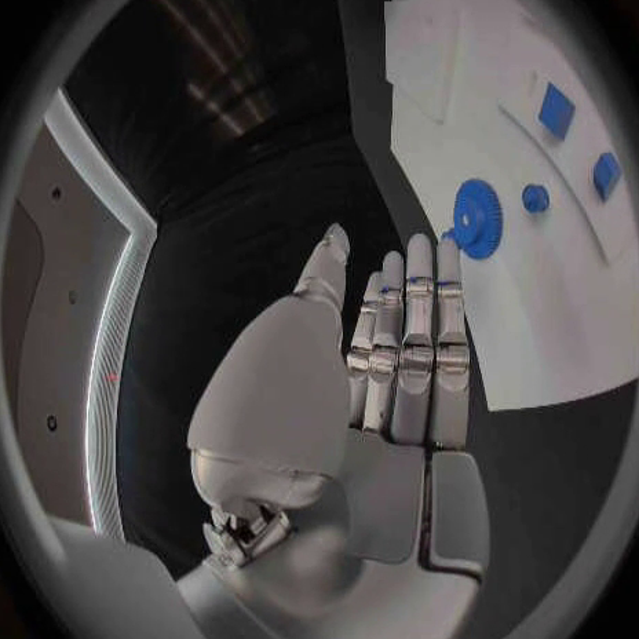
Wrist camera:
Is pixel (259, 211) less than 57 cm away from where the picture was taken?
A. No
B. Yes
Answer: A.
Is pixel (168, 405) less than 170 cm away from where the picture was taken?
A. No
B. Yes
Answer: B.
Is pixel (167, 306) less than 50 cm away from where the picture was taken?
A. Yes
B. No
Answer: B.
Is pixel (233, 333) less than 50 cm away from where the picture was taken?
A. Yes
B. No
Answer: B.
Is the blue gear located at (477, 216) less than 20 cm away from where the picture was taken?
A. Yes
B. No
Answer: A.
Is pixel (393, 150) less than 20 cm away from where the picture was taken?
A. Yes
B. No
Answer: B.
